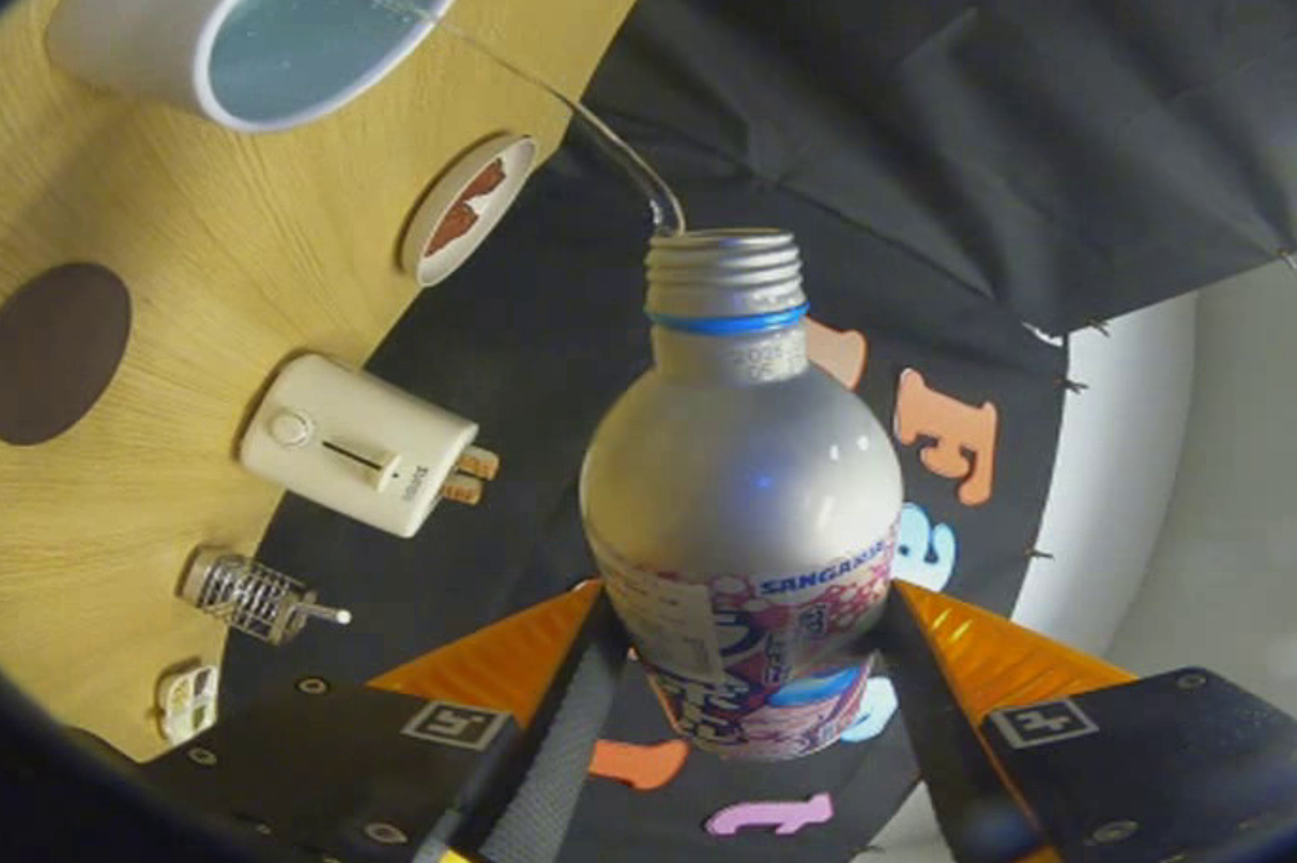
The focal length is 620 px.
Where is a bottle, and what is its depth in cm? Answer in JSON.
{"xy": [740, 489], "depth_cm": 10.0}
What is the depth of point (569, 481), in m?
0.782
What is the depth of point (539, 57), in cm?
50.6
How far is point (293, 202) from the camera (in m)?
0.280
